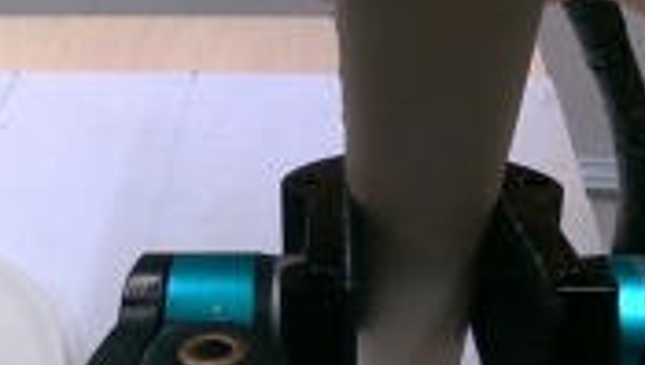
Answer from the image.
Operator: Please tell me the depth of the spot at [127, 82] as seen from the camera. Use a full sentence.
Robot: The spot at [127, 82] appears at a camera distance of 547 millimeters.
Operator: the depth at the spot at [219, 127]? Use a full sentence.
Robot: From the lens, the spot at [219, 127] is about 514 millimeters away.
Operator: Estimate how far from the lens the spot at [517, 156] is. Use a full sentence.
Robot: The camera depth at the spot at [517, 156] is 492 millimeters.
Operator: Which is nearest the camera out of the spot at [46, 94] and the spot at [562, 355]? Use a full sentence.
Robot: Measured from the camera, the closer of the spot at [46, 94] and the spot at [562, 355] is the spot at [562, 355].
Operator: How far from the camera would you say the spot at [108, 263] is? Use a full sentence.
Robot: From where the picture was taken, the spot at [108, 263] is about 428 millimeters away.
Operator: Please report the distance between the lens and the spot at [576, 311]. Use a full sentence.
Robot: The distance between the lens and the spot at [576, 311] is 71 millimeters.
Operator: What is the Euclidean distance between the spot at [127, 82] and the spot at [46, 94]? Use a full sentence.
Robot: A string stretched from the spot at [127, 82] to the spot at [46, 94] would measure 54 millimeters.
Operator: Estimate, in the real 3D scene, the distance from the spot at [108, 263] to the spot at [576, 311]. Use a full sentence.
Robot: Taking depth into account, the spot at [108, 263] and the spot at [576, 311] are 383 millimeters apart.
